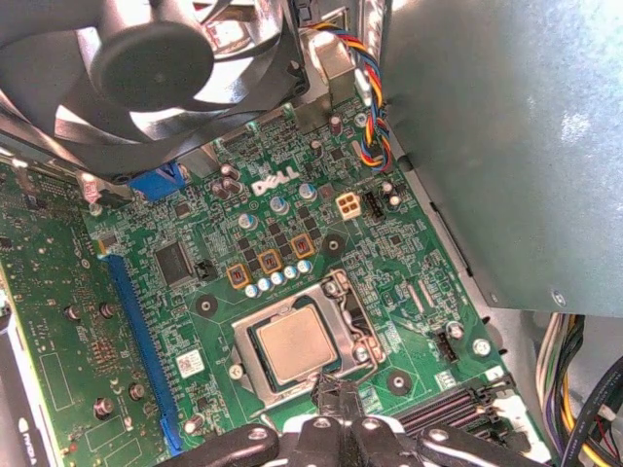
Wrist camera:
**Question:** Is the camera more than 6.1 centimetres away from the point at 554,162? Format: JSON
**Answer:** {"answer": true}

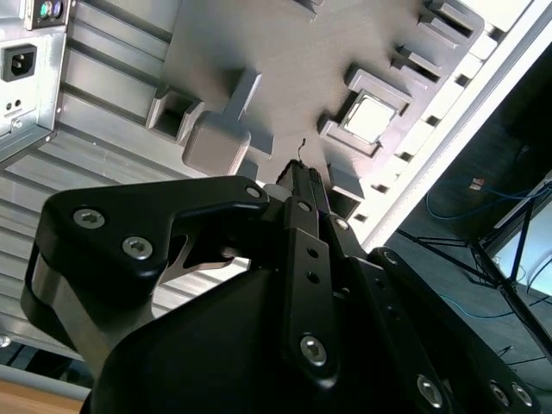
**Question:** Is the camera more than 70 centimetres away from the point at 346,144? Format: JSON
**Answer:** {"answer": false}

